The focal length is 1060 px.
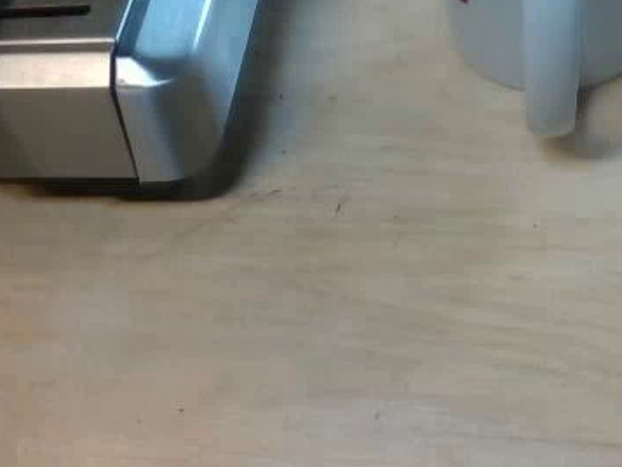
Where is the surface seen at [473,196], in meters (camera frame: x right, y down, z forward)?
(0.054, -0.013, 0.353)

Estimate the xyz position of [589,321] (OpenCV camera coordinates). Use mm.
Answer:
(84, 26, 314)

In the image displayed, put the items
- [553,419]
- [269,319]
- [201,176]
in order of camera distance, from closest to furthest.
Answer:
[553,419] < [269,319] < [201,176]

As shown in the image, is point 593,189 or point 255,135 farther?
point 255,135

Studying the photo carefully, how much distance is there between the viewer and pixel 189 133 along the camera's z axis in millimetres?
353

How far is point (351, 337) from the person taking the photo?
33.0 cm

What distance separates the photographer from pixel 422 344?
1.057 feet

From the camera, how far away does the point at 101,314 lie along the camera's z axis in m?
0.356

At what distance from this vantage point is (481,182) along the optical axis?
35.6 cm

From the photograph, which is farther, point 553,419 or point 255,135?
point 255,135

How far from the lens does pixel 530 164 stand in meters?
0.356

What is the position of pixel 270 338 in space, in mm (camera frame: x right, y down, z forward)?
(-13, 33, 336)

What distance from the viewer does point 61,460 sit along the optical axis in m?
0.325

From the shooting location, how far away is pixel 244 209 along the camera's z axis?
0.370 meters

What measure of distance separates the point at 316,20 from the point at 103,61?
0.349 feet

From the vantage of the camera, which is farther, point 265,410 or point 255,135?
point 255,135

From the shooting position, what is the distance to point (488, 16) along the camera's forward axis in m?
0.355

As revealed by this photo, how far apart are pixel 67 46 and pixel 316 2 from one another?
115 millimetres

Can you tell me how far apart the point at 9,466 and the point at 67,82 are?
11.8cm

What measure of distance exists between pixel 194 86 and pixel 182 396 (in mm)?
98

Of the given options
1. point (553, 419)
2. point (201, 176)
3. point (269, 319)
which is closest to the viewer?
point (553, 419)

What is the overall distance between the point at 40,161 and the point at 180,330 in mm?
78

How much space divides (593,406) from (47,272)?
188 mm
